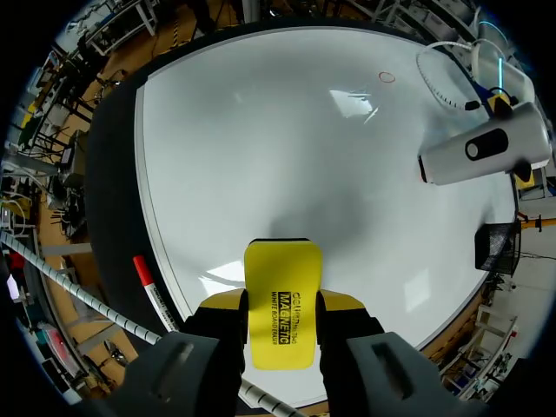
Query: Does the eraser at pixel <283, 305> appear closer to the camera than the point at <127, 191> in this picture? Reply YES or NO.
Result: YES
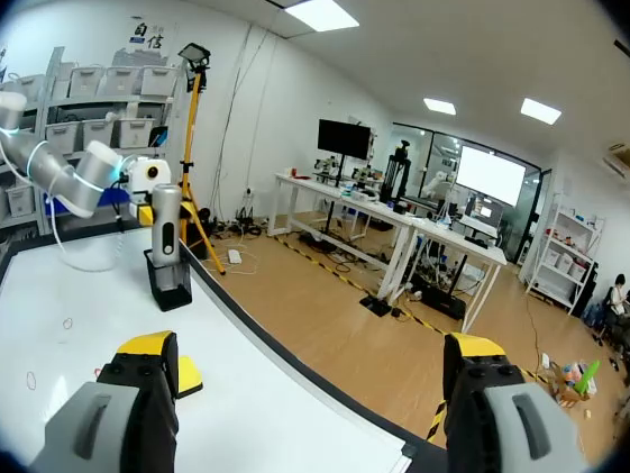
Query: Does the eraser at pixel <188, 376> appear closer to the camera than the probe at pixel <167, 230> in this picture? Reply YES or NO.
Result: YES
